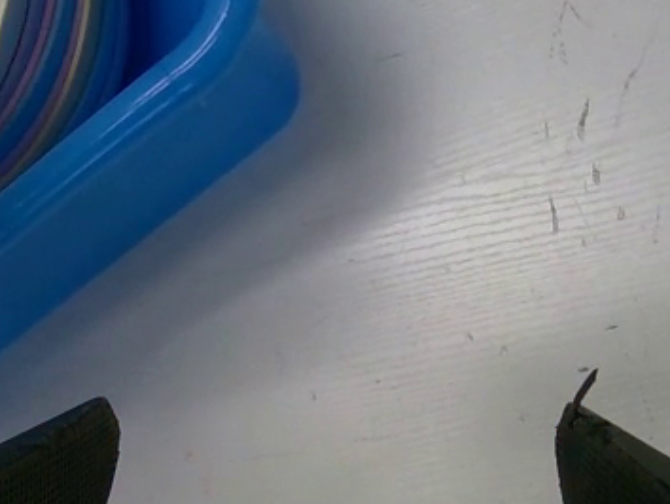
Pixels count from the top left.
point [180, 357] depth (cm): 38.6
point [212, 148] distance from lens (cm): 33.9
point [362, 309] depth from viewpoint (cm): 35.3
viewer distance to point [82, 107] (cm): 37.6
